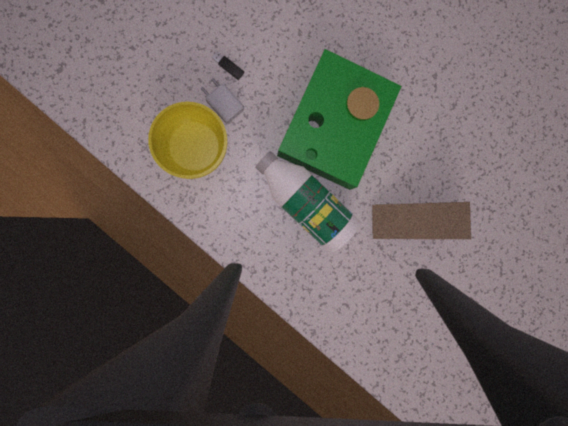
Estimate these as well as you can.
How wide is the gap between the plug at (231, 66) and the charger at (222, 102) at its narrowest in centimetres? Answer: 1.8
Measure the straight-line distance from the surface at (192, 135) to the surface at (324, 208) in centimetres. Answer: 20.6
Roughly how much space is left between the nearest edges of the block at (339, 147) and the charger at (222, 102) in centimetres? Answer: 6.8
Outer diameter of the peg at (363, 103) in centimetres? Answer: 4.2
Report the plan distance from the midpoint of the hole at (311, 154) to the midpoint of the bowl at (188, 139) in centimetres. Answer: 15.8
